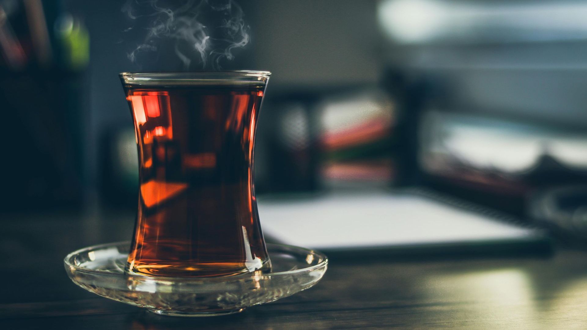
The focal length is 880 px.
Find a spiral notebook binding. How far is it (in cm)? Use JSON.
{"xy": [470, 207], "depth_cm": 59.7}
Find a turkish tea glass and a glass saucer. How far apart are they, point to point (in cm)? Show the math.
Turkish tea glass: at (196, 173), depth ≈ 36.0 cm
Glass saucer: at (193, 291), depth ≈ 33.3 cm
Offset in the image plane ≈ 4.5 cm
Depth offset = 36.0 − 33.3 = 2.7 cm
Distance = √(offset in the image plane² + depth offset²) = √(4.5² + 2.7²) = 5.2 cm
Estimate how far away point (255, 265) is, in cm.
36.6
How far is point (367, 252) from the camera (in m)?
0.46
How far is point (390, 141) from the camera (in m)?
0.82
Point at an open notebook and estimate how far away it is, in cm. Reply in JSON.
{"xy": [394, 225], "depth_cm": 53.4}
